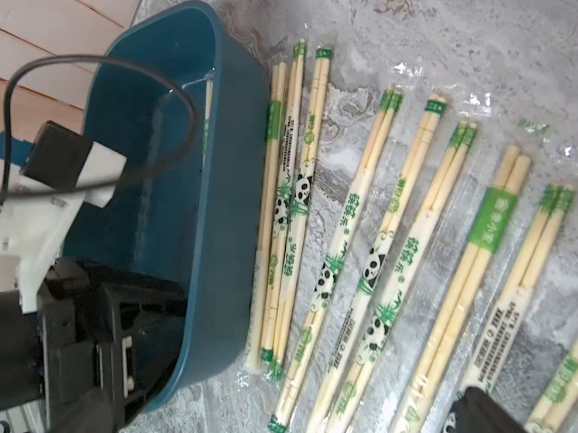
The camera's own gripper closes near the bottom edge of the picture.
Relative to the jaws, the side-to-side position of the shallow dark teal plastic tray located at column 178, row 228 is 4 inches to the left.
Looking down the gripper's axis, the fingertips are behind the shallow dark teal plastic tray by 9 inches.
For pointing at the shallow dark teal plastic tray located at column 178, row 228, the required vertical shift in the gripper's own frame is down.
